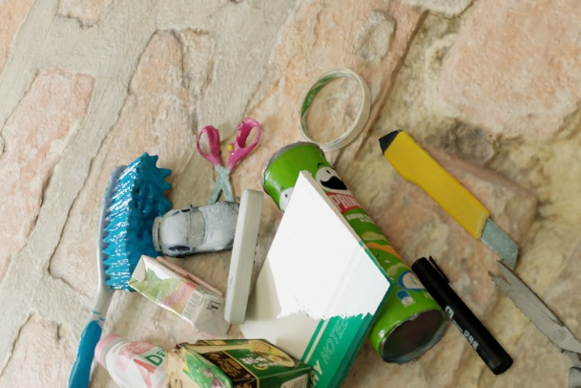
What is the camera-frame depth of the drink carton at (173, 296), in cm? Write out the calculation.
Edges: (135, 267), (230, 326)
Real span across the line of sight ≈ 12.1 cm
Span in the image = sqrt((230 - 135)^2 + (326 - 267)^2) = 112 px
Focal length ≈ 880 px
Distance from the camera = focal length * real span / span in the image = 880 * 12.1 / 112 = 95.1 cm
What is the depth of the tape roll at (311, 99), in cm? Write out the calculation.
Edges: (335, 69), (335, 151)
Real span across the line of sight ≈ 8.5 cm
Span in the image = 151 - 69 = 82 px
Distance from the camera = focal length * real span / span in the image = 880 * 8.5 / 82 = 91.2 cm
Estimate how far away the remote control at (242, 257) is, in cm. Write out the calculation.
Edges: (253, 189), (233, 324)
Real span across the line of sight ≈ 13.7 cm
Span in the image = sqrt((253 - 233)^2 + (324 - 189)^2) = 136 px
Distance from the camera = focal length * real span / span in the image = 880 * 13.7 / 136 = 88.6 cm
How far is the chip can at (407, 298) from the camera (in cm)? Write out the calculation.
Edges: (274, 153), (425, 353)
Real span across the line of sight ≈ 23.4 cm
Span in the image = sqrt((425 - 274)^2 + (353 - 153)^2) = 251 px
Distance from the camera = focal length * real span / span in the image = 880 * 23.4 / 251 = 82.0 cm
